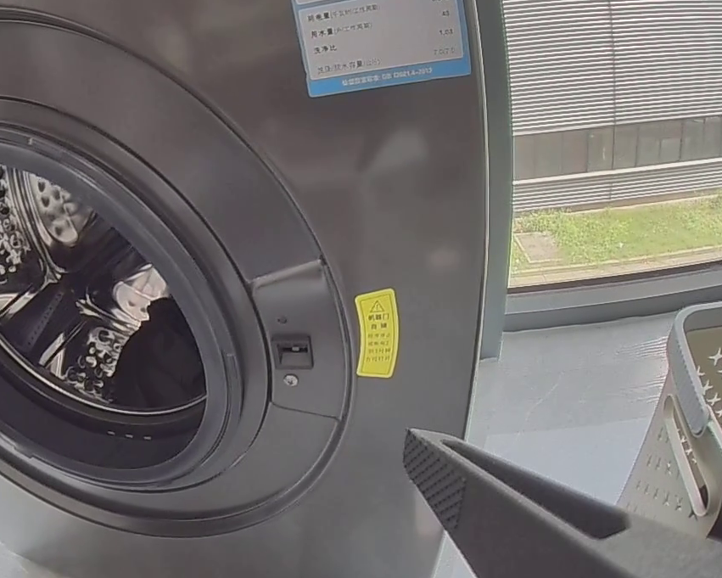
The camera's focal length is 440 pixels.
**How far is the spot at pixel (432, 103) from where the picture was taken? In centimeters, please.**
Roughly 17.5cm.

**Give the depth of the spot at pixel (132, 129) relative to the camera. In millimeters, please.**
Roughly 180mm from the viewpoint.

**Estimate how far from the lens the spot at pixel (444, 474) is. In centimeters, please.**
I'd say 10.2cm.

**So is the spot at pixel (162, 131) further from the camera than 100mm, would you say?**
Yes.

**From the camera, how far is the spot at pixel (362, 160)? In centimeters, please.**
The depth is 18.7cm.

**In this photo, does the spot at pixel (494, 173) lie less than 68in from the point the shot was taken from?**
Yes.

